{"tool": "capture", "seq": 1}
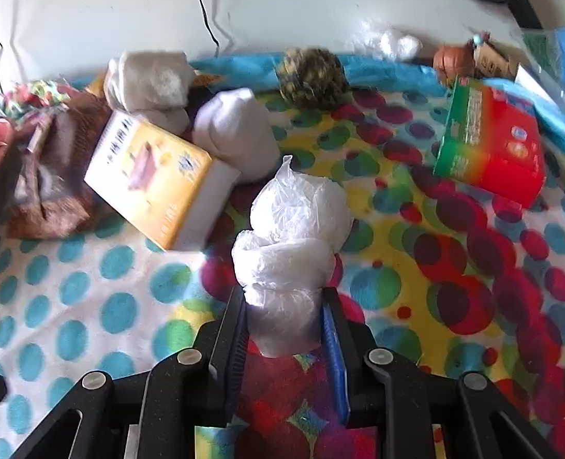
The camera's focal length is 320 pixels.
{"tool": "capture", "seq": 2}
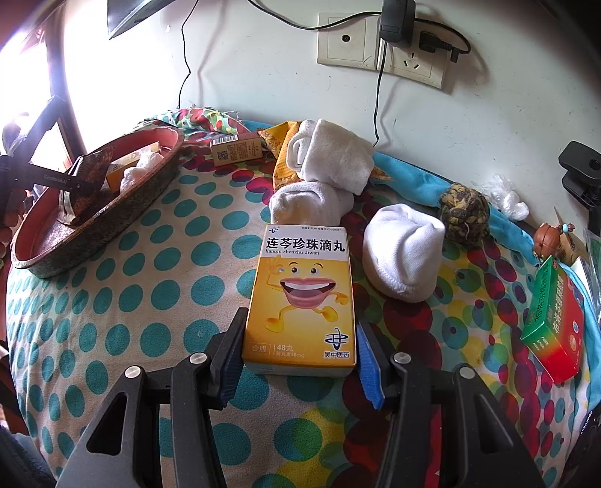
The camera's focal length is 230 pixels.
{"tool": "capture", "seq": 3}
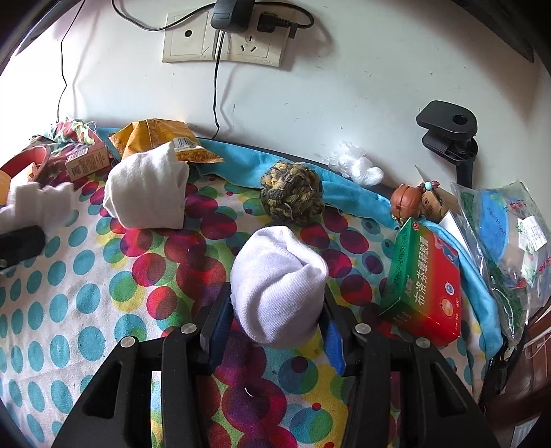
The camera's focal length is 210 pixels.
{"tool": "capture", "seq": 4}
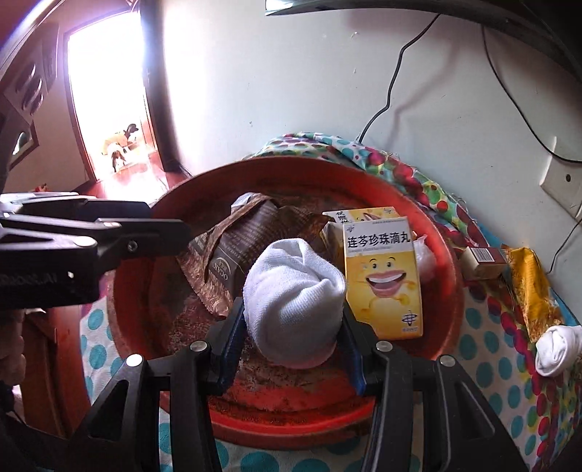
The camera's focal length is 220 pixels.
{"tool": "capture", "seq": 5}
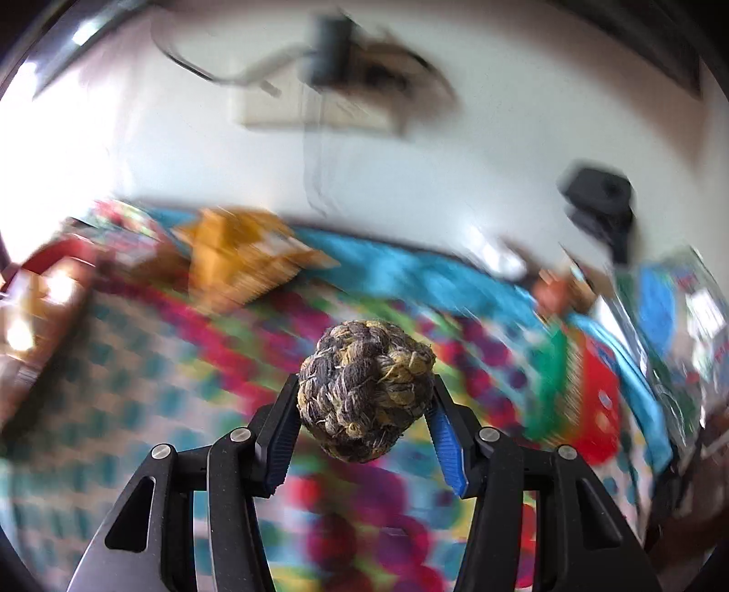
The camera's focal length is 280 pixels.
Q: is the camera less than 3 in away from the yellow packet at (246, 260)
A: no
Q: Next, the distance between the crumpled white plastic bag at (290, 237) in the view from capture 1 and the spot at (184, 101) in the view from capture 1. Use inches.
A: 6.2
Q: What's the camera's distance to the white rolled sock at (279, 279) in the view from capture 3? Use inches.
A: 3.3
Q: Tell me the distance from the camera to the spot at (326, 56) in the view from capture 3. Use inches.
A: 7.2
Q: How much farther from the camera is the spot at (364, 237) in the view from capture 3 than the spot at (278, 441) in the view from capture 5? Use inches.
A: 4.6
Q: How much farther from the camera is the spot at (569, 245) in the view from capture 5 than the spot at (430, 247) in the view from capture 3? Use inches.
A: 4.9
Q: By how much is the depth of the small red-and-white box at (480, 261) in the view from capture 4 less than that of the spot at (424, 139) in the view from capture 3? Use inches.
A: 1.5
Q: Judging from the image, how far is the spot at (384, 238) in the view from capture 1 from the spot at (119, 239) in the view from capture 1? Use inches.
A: 6.2
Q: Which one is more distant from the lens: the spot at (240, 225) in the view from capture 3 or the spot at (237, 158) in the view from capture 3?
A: spot at (237, 158) in the view from capture 3
